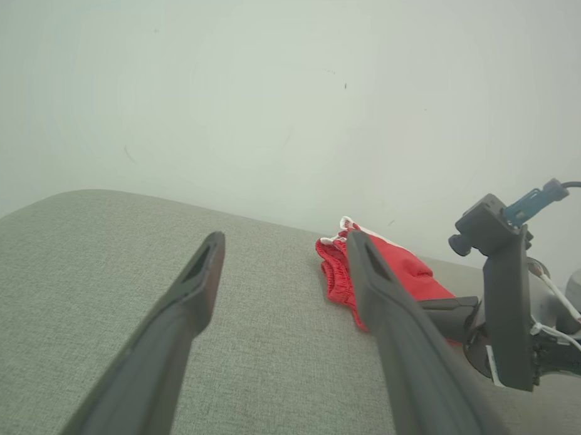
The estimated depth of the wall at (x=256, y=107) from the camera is 60cm.
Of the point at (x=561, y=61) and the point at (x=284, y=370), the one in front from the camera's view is the point at (x=284, y=370).
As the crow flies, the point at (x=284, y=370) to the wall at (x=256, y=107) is 50cm.
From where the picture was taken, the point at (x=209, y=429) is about 19cm away.
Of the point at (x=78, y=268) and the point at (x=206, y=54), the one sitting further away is the point at (x=206, y=54).
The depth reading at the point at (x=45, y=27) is 54cm.
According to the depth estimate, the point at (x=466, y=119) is 61cm from the camera.
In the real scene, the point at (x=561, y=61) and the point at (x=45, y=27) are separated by 97cm, point to point.
